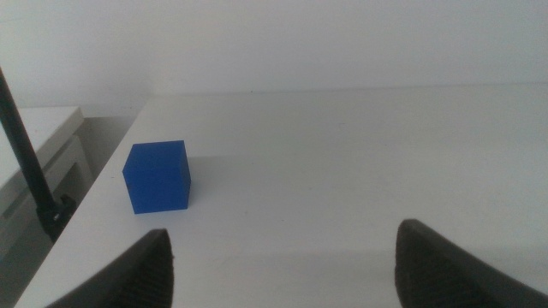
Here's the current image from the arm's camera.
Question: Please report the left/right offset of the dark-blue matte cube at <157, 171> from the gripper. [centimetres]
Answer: 11.3 centimetres to the left

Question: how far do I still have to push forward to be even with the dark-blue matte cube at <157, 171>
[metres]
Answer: ~0.232 metres

